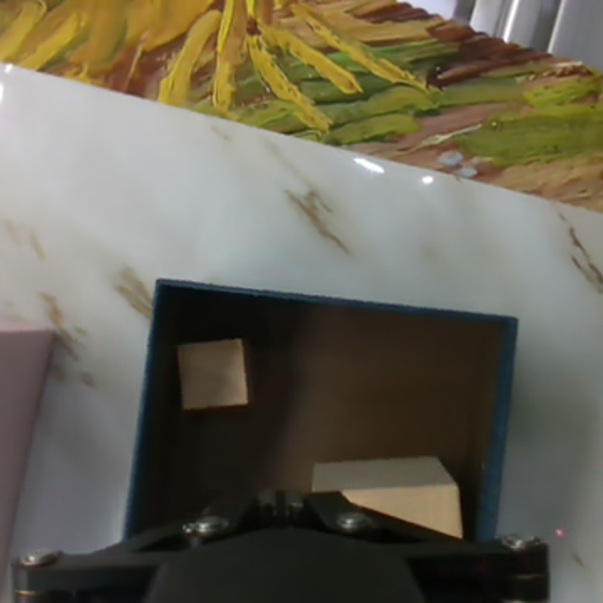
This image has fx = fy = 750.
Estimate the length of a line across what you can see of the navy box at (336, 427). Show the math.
True size ≈ 14.7 cm
Edge pixels: (142, 407), (503, 446)
Size in pixels = √((503 - 142)² + (446 - 407)²) = 363 px
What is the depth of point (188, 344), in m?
0.346
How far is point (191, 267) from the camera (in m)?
0.378
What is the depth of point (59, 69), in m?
0.384
